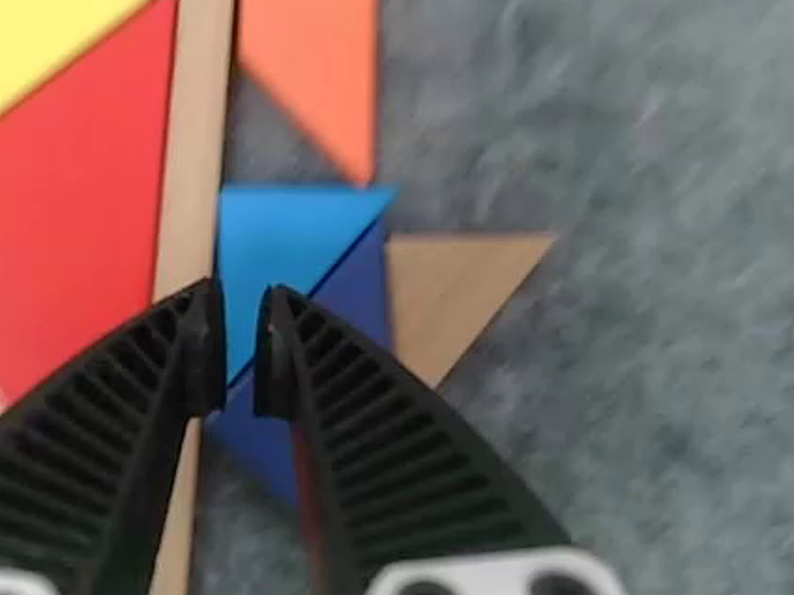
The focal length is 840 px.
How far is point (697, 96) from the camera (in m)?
0.18
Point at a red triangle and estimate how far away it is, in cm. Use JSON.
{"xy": [19, 240], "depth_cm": 14.6}
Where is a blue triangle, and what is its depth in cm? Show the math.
Pixel: (281, 234)
Edges: (220, 203), (314, 286)
Apparent span = sqrt((314 - 220)^2 + (286 - 203)^2) = 125 px
True span ≈ 2.3 cm
Depth = focal length * true span / apparent span = 840 * 2.3 / 125 = 15.5 cm
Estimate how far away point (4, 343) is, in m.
0.14
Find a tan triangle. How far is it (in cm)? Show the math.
Pixel: (452, 281)
Edges: (398, 236), (496, 315)
Apparent span = sqrt((496 - 398)^2 + (315 - 236)^2) = 126 px
True span ≈ 2.4 cm
Depth = focal length * true span / apparent span = 840 * 2.4 / 126 = 16.0 cm
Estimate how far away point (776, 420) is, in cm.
17.7
